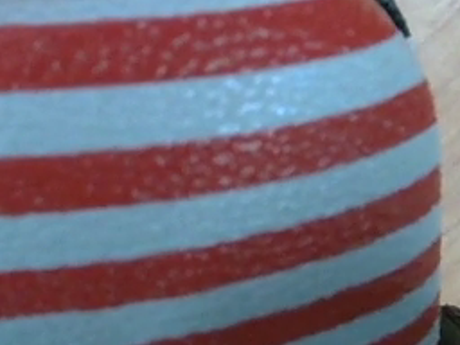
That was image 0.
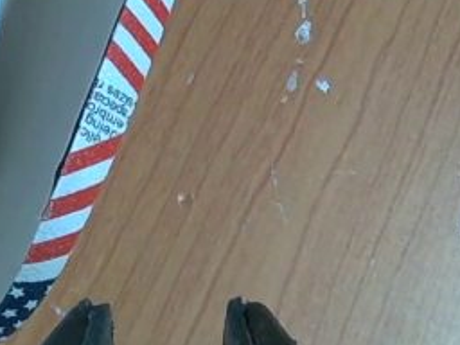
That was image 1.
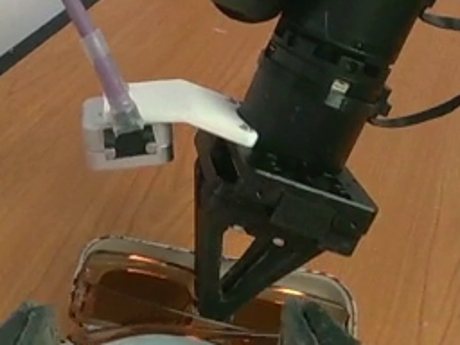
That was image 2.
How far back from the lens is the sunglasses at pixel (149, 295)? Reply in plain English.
Estimated at 0.365 m.
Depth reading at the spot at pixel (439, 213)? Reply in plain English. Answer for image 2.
Around 0.531 m.
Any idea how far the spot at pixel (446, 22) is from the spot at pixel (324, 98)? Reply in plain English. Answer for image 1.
Close to 0.048 m.
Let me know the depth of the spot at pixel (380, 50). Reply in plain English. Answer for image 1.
Close to 0.211 m.
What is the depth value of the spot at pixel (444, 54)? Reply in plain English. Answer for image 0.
Roughly 0.091 m.
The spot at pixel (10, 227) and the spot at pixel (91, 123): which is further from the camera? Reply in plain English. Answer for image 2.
I'd go with the spot at pixel (10, 227).
